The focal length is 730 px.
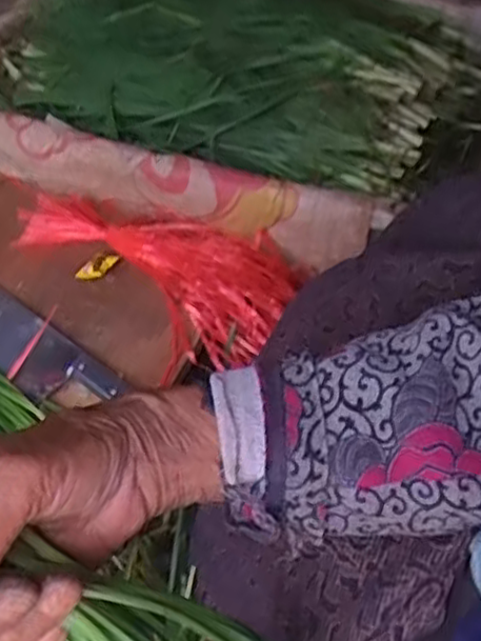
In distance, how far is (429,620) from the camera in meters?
0.37

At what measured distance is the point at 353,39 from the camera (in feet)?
2.96

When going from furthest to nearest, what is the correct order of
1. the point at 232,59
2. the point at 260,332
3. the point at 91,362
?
the point at 232,59, the point at 260,332, the point at 91,362

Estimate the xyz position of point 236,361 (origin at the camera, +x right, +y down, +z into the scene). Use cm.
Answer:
(-0.4, 4.2, 74.1)

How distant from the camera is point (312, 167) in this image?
0.82 metres

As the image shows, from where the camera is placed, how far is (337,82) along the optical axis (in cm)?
83.0

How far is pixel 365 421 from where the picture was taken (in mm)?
330

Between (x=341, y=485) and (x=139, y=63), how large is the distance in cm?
68.3

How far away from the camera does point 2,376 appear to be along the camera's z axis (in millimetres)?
684

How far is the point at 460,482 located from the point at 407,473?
23 millimetres

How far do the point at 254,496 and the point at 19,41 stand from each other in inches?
32.12

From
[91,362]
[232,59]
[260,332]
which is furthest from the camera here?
[232,59]

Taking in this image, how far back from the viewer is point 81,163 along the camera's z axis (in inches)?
32.72

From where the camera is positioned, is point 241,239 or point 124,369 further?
point 241,239

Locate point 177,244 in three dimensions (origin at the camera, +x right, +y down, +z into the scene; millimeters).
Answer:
(-68, -81, 786)

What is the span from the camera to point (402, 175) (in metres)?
0.81

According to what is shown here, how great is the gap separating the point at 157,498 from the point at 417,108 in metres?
0.65

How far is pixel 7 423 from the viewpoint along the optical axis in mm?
652

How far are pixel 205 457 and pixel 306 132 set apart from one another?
1.829 feet

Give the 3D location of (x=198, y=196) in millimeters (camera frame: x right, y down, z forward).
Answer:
(-45, -134, 793)

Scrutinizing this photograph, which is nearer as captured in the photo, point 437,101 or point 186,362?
point 186,362

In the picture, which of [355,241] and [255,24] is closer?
[355,241]

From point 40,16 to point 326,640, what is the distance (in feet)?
2.70
